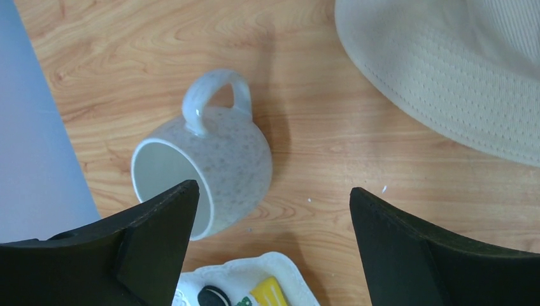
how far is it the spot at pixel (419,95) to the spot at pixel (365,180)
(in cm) about 7.3 cm
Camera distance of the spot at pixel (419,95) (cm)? about 17.4 cm
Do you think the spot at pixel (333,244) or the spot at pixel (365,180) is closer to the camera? the spot at pixel (365,180)
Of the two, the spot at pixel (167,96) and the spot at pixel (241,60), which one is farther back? the spot at pixel (167,96)
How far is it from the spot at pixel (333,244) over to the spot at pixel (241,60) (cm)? about 17.9 cm
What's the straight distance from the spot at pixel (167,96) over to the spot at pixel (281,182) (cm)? about 14.6 cm
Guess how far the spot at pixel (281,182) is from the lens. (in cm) about 25.0 cm
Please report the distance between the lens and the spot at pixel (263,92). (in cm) about 22.8 cm
